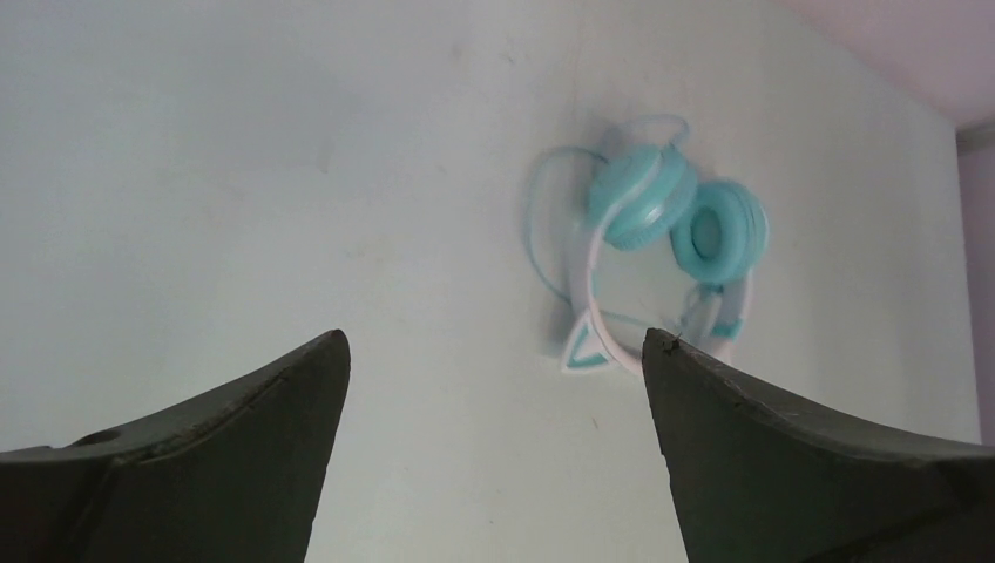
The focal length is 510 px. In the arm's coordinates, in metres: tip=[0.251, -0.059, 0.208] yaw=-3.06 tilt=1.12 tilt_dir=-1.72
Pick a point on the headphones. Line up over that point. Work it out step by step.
Headphones: pixel (651, 202)
Going straight down, the gripper lands at: (365, 363)
Gap right in the image ≈ 0.188 m
Gap up in the image ≈ 0.117 m
Image right, in the arm's axes = (cos(yaw), sin(yaw)) = (cos(-3.06), sin(-3.06)) = (-0.997, -0.082)
Image up, in the arm's axes = (-sin(yaw), cos(yaw)) = (0.082, -0.997)
Move = gap right * image right + gap up * image up = 0.188 * (-0.997, -0.082) + 0.117 * (0.082, -0.997) = (-0.178, -0.132) m
Goal = tip + move = (0.251, -0.059) + (-0.178, -0.132) = (0.073, -0.191) m
Length of the move = sqrt((-0.178)^2 + (-0.132)^2) = 0.222 m
Lined up before the move (within 0.02 m)? 0.222 >= 0.02, so no
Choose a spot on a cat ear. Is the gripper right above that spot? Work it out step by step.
Cat ear: pixel (586, 352)
Going straight down, the gripper lands at: (365, 363)
Gap right in the image ≈ 0.160 m
Gap up in the image ≈ 0.010 m
Image right, in the arm's axes = (cos(yaw), sin(yaw)) = (cos(-3.06), sin(-3.06)) = (-0.997, -0.082)
Image up, in the arm's axes = (-sin(yaw), cos(yaw)) = (0.082, -0.997)
Move = gap right * image right + gap up * image up = 0.160 * (-0.997, -0.082) + 0.010 * (0.082, -0.997) = (-0.159, -0.023) m
Goal = tip + move = (0.251, -0.059) + (-0.159, -0.023) = (0.092, -0.082) m
Length of the move = sqrt((-0.159)^2 + (-0.023)^2) = 0.161 m
Lined up (within 0.02 m)? 0.161 >= 0.02, so no
